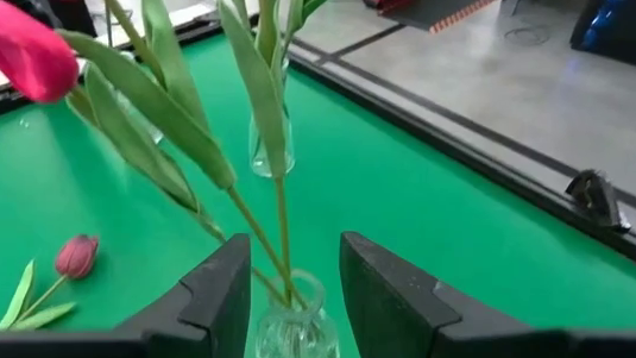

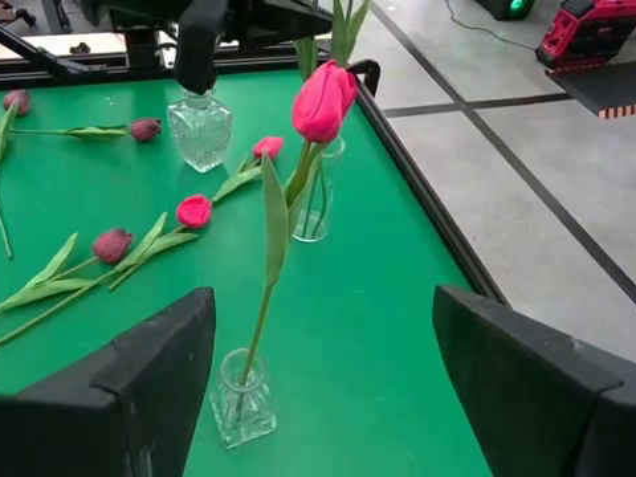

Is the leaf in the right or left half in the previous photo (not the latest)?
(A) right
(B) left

B

